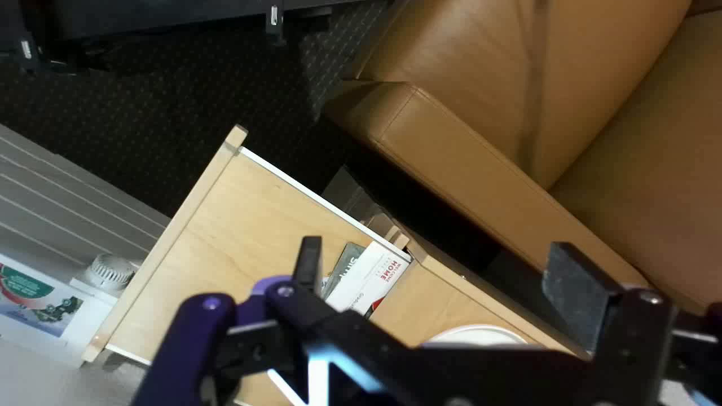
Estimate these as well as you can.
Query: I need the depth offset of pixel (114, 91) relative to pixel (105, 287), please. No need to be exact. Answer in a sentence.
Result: The additional distance from the camera to pixel (114, 91), beyond pixel (105, 287), is 46 centimeters.
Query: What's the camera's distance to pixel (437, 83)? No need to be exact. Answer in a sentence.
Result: The camera sees pixel (437, 83) at a depth of 86 centimeters.
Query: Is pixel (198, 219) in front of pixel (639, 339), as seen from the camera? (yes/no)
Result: no
